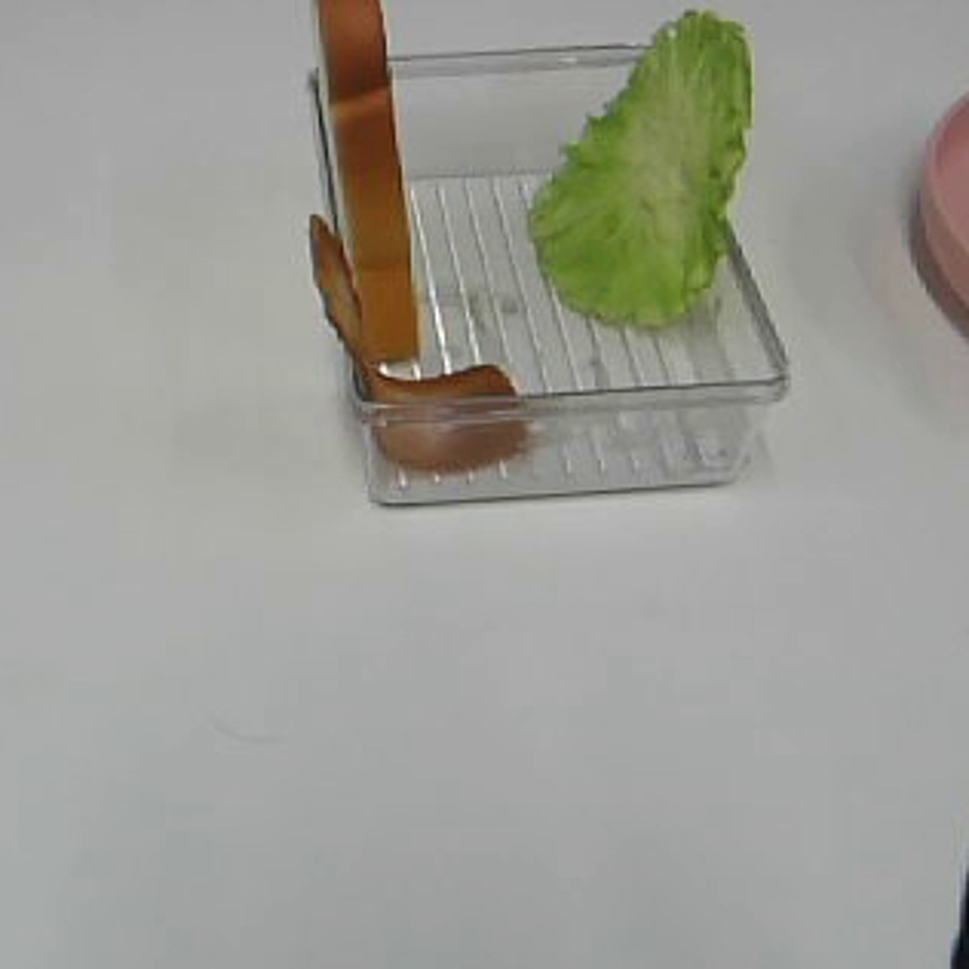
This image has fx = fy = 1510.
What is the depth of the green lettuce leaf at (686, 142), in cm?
49.7
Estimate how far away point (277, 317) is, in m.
0.540
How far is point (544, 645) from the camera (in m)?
0.445
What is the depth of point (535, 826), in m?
0.403
